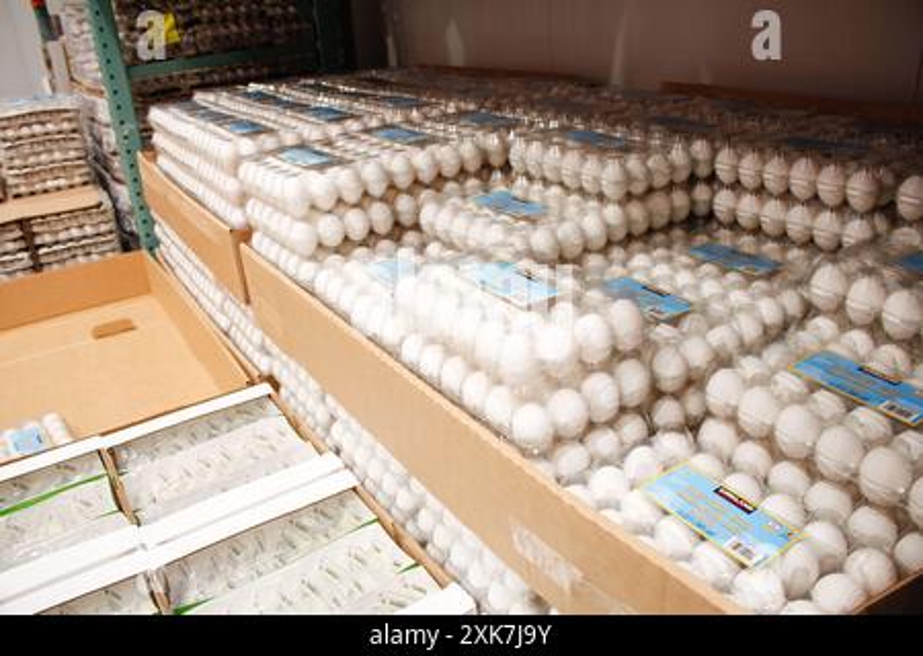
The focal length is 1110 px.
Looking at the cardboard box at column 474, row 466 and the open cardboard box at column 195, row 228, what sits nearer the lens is the cardboard box.
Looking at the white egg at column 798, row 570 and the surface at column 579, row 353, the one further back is the surface at column 579, row 353.
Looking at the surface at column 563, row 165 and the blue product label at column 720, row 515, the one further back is the surface at column 563, row 165.
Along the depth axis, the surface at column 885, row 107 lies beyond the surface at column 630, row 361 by 318 millimetres.
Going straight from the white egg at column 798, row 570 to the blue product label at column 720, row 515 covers 83 millimetres.
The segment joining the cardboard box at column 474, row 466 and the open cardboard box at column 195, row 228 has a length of 982 millimetres.
